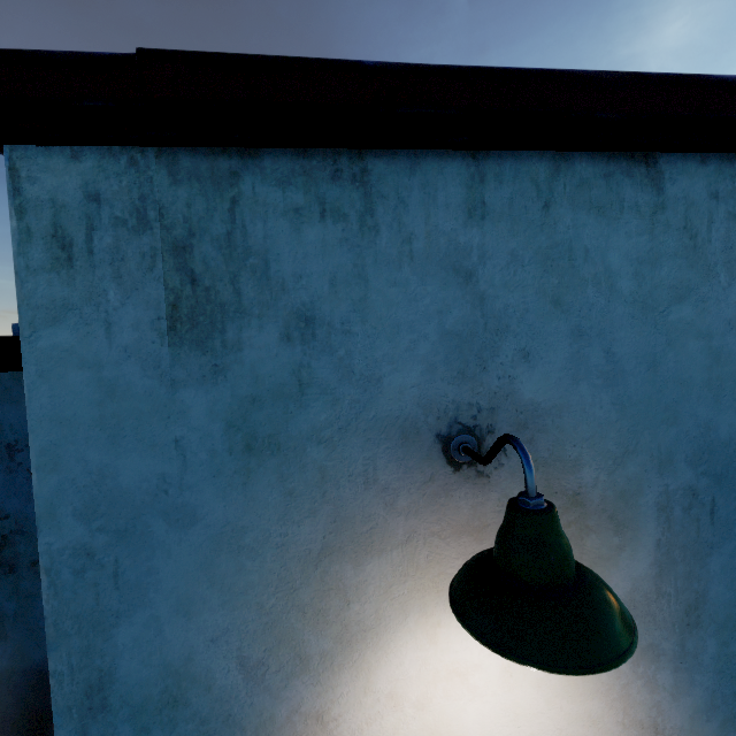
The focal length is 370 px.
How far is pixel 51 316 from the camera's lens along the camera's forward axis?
4.34ft

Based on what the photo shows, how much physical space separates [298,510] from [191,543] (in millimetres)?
418

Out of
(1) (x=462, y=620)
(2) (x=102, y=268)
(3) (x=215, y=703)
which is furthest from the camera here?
(3) (x=215, y=703)

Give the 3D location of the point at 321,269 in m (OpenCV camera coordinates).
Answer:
(-0.18, -0.38, 1.42)

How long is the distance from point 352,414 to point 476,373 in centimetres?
53

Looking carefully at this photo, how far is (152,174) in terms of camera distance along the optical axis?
1.34 metres

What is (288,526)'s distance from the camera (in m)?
1.44

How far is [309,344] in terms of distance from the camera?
1.43 meters

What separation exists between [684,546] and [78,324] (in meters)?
2.66

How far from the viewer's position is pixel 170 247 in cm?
136

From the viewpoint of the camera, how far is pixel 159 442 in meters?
1.38

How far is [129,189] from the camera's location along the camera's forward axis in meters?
1.34

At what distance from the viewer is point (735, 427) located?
5.40ft

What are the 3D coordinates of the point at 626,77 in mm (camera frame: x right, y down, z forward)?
(1010, -1136, 1439)

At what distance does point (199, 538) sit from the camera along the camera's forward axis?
1409 millimetres

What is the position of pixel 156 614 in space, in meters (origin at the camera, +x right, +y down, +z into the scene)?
(-0.80, 0.94, 1.40)

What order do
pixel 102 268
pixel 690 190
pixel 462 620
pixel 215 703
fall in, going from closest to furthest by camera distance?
pixel 462 620, pixel 102 268, pixel 215 703, pixel 690 190

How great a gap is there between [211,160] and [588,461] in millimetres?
1932

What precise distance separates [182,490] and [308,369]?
26.0 inches

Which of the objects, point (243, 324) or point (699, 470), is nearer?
point (243, 324)

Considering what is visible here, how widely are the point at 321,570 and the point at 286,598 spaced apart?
0.17 meters

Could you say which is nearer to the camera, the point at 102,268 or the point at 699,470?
the point at 102,268

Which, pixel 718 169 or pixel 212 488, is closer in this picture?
pixel 212 488
